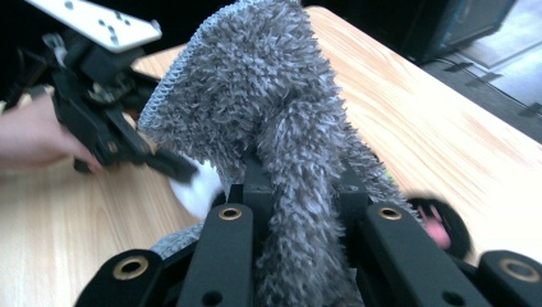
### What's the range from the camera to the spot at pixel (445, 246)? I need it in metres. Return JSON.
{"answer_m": 0.135}

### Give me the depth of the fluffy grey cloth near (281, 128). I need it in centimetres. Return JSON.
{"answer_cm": 8.9}

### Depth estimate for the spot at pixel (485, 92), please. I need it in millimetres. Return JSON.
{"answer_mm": 1316}

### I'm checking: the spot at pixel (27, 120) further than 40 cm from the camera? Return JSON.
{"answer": false}

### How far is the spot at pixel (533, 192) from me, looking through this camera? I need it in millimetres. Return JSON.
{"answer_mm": 285}

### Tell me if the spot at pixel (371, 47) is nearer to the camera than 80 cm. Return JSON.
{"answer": true}

